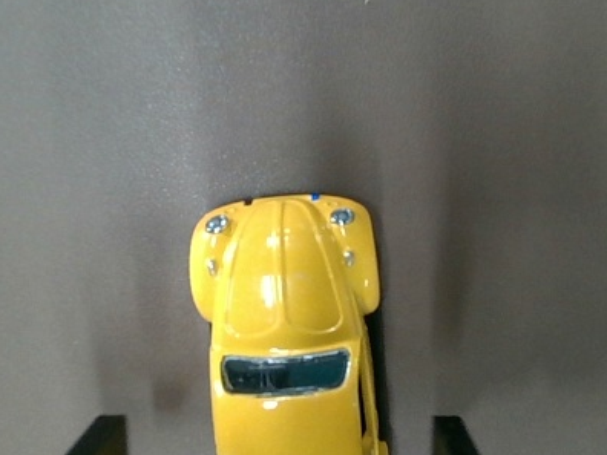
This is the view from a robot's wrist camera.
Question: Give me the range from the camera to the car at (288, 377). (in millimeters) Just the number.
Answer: 139

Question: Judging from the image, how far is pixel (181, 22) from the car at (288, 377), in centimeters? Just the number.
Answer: 9.3

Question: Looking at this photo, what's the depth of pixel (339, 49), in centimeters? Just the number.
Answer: 15.1

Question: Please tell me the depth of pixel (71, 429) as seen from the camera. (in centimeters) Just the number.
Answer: 17.3

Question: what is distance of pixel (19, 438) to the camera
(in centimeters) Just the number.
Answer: 17.5

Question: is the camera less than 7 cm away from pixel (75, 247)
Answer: Nope.

